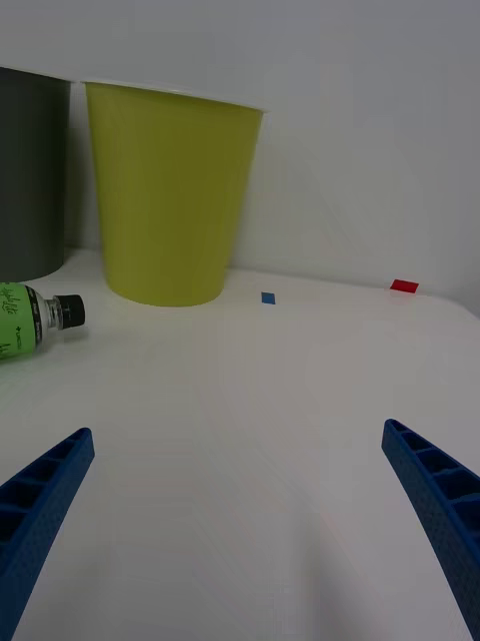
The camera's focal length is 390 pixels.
Estimate the camera's range to the light green bin seen at (x=169, y=190).
(A) 40.6 centimetres (B) 80.6 centimetres (C) 20.4 centimetres
(A)

Tell me which of the gray bin seen at (x=30, y=180) and the bright-green plastic bottle seen at (x=30, y=317) is more distant from the lens.
(A) the bright-green plastic bottle (B) the gray bin
(B)

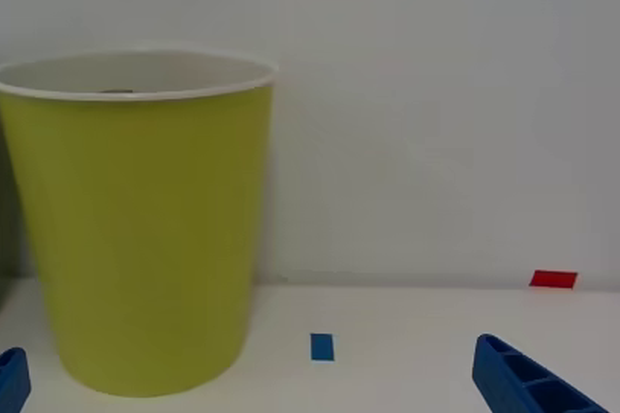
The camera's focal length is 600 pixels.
Estimate the camera's range to the light green bin seen at (x=140, y=230).
(A) 61.6 centimetres (B) 37.6 centimetres
(B)

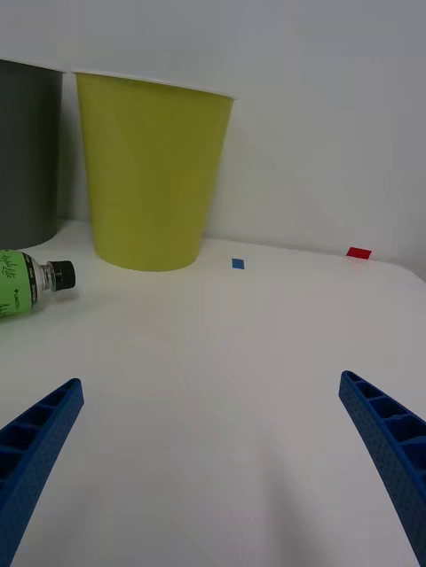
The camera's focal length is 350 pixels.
Estimate the camera's range to the light green bin seen at (x=153, y=173).
(A) 14.8 centimetres (B) 8.9 centimetres (C) 24.6 centimetres (D) 40.9 centimetres
(D)

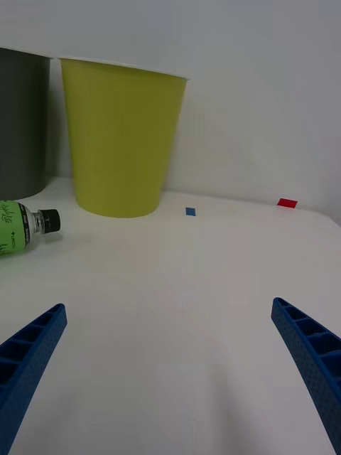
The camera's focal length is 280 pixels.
Estimate the camera's range to the light green bin seen at (x=121, y=134).
(A) 97.5 centimetres (B) 62.9 centimetres (C) 40.5 centimetres
(C)

